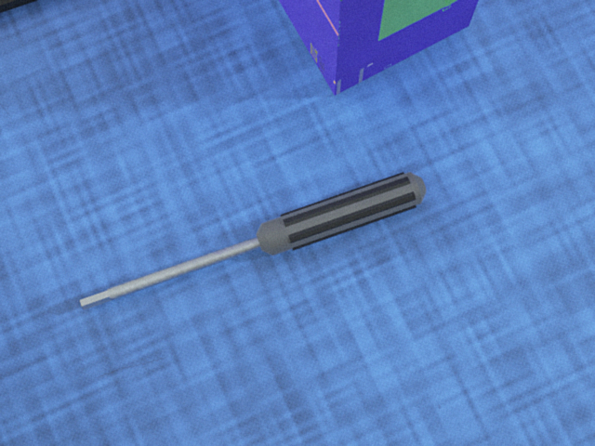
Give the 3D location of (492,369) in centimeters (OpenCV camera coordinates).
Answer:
(6.5, 4.9, 30.8)

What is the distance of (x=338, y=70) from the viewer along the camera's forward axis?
30.8cm

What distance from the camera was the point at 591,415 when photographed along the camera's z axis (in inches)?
11.96

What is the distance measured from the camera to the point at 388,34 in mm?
302

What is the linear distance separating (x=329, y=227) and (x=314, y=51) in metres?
0.064

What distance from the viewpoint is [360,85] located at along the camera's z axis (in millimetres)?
332

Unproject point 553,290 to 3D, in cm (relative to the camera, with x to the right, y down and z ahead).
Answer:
(8.7, 2.3, 31.4)

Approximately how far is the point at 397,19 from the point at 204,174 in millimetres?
86

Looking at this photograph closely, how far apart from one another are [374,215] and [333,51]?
56 mm

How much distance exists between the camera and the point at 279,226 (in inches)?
12.13

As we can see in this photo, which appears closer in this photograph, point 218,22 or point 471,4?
point 471,4

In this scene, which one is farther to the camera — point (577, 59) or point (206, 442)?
point (577, 59)

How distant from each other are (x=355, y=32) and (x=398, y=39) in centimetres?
2.9

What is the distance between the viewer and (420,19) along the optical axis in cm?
30.4

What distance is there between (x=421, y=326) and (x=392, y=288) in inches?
0.63

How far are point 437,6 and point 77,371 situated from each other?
170 mm

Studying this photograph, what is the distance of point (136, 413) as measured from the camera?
12.07 inches

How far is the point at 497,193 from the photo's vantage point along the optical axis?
0.322 metres

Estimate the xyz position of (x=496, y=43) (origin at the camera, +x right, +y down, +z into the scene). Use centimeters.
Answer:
(7.2, -6.5, 33.4)

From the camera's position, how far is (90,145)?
328 mm
